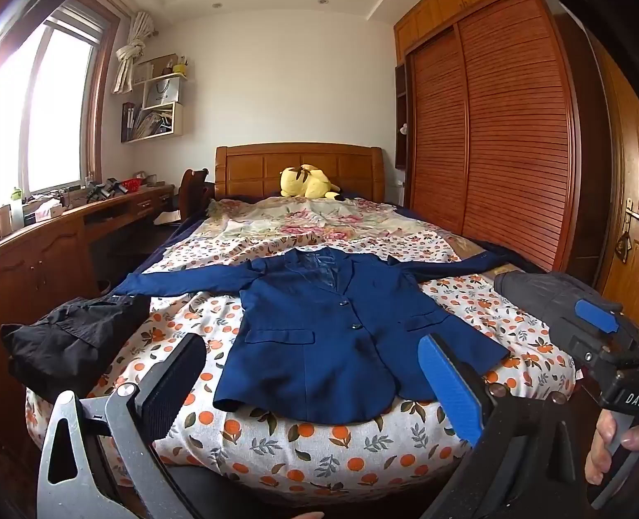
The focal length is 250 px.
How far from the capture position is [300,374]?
1.128 ft

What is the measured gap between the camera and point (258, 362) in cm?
36.0

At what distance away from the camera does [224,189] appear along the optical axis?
6.052ft

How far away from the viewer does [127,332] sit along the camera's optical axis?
368 mm

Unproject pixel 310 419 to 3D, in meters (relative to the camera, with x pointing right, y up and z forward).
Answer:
(-0.009, -0.193, 0.263)

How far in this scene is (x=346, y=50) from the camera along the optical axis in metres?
1.67

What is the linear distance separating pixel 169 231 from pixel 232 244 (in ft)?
2.25

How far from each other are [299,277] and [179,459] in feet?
1.72

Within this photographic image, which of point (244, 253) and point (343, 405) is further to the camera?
point (244, 253)

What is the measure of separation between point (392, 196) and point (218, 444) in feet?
7.38

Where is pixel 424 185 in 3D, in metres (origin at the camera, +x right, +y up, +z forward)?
(0.729, 0.512, 1.610)

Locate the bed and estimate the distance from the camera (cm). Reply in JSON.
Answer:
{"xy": [317, 450], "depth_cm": 23.0}

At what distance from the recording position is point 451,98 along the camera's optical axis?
3.686 feet

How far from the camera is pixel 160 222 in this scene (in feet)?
4.71

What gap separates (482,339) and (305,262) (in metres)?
0.55

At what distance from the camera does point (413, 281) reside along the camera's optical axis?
655 millimetres

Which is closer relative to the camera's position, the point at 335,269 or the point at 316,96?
the point at 335,269

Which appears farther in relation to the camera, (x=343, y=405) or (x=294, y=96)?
(x=294, y=96)

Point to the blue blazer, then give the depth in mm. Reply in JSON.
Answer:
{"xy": [342, 330], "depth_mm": 455}
